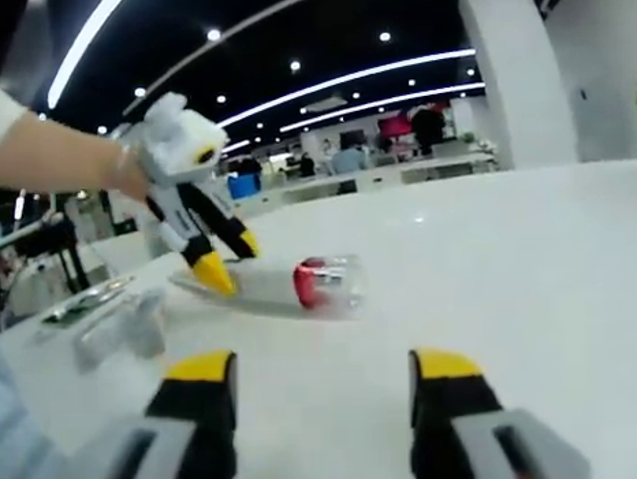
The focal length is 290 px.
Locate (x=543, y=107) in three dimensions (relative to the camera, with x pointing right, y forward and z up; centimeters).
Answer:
(197.3, 172.5, 113.5)

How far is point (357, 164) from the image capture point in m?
3.778

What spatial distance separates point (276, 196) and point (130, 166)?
105.02 inches

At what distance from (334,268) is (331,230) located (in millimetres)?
318

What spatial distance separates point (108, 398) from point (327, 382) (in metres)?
0.164

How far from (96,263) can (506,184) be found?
7.550ft

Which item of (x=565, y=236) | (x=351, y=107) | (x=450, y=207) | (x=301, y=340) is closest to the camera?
(x=301, y=340)

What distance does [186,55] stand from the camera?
284.5 cm

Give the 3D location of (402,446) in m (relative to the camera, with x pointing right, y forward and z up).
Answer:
(0.035, 0.094, -0.088)

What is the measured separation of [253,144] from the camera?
5417 mm

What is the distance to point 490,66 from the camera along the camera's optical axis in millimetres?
1901

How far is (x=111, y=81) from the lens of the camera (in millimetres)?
2725

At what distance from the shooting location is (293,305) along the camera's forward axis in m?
0.235

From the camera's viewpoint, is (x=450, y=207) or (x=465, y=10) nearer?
(x=450, y=207)

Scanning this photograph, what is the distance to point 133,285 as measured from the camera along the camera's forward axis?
17.70 inches

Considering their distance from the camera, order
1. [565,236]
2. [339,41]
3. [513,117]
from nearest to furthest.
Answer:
[565,236]
[513,117]
[339,41]

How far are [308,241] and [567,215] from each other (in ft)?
1.371

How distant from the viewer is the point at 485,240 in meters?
0.294

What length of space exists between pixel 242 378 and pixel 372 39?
440.1 cm

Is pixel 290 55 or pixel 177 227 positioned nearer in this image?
pixel 177 227

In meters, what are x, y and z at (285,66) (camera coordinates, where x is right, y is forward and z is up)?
(-0.538, 3.875, 2.703)

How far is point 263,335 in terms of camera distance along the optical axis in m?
0.215

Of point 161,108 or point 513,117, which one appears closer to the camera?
point 161,108
